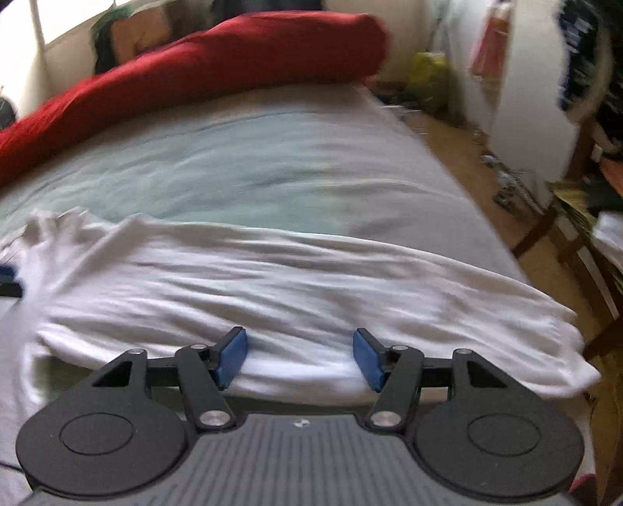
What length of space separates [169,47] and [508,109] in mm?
1408

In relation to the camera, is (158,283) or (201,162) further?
(201,162)

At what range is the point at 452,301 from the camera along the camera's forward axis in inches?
6.63

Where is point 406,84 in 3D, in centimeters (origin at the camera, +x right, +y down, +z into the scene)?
(82.9, -144.0, 184.2)

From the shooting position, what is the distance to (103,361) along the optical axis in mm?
138

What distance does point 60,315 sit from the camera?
16.1cm

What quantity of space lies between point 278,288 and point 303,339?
3.8 centimetres

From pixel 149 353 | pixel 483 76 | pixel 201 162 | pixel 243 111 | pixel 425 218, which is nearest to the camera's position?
pixel 149 353

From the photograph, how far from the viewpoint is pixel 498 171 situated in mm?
979

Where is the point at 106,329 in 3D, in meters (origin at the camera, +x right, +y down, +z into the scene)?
(-0.127, 0.040, 0.155)

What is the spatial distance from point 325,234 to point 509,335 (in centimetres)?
15.0

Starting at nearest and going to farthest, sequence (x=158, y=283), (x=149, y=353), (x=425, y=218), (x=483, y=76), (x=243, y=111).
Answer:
(x=149, y=353) < (x=158, y=283) < (x=425, y=218) < (x=243, y=111) < (x=483, y=76)

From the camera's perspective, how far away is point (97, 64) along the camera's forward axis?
1064mm

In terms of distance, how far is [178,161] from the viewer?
0.991 ft

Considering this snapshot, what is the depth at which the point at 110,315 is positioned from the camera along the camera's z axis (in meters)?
0.16

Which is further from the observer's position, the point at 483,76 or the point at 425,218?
the point at 483,76

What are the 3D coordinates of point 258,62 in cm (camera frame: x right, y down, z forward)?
(-7.7, -37.0, 42.4)

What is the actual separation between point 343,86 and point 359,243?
0.43m

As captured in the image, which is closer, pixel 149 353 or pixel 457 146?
pixel 149 353

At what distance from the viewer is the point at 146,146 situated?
0.34m

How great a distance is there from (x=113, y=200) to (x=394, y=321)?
30.0cm

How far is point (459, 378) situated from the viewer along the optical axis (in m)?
0.07

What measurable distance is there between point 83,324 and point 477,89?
6.282ft
